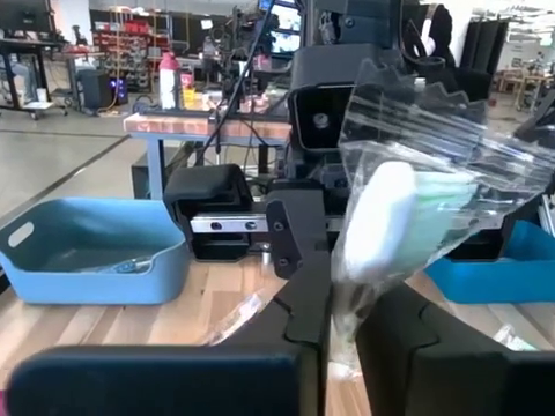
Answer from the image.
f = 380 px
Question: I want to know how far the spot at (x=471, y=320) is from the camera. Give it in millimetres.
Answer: 434

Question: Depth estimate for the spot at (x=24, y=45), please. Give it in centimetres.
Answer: 481.3

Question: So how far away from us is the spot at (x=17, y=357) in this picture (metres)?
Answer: 0.369

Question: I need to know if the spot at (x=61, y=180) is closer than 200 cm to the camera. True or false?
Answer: False.

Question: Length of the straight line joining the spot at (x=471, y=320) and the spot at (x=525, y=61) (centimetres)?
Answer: 547.9

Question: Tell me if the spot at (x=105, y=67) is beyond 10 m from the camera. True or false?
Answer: False.

